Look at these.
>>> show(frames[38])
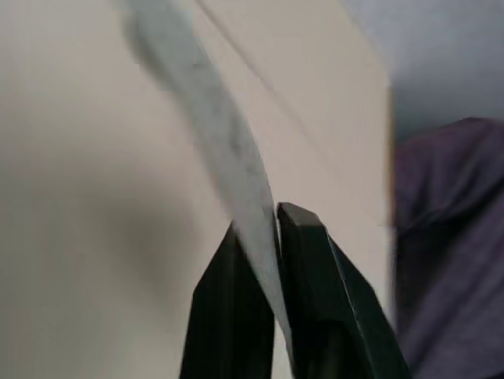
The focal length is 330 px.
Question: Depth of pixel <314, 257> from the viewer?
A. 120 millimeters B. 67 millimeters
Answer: B.

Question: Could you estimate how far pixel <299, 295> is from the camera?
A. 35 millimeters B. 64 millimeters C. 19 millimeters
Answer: B.

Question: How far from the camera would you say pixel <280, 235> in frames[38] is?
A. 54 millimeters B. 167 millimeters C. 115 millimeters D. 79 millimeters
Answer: D.

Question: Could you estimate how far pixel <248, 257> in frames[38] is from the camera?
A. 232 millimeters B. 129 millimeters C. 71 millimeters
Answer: C.

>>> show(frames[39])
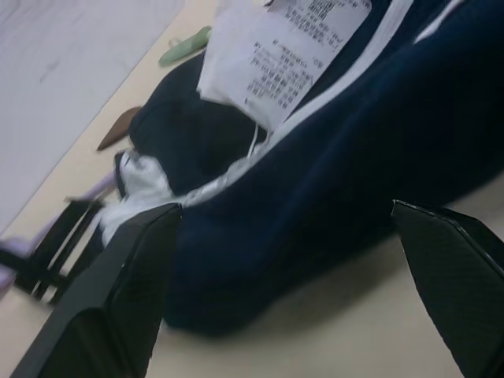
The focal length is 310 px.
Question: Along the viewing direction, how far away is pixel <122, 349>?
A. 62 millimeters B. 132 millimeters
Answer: A.

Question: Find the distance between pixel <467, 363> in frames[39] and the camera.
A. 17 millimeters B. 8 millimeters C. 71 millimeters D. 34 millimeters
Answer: C.

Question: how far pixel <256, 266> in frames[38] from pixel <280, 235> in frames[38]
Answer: 11 millimeters

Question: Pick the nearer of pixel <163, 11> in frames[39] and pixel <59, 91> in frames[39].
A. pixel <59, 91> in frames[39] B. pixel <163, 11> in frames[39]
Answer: A.

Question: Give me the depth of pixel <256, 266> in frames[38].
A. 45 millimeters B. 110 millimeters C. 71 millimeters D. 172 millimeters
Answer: C.

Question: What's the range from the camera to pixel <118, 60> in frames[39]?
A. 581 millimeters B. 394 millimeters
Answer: A.

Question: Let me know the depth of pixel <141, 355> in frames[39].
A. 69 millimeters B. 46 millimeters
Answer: A.

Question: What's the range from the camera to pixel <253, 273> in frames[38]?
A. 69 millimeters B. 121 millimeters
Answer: A.

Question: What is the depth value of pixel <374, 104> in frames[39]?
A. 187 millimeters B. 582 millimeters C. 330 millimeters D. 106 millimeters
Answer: D.

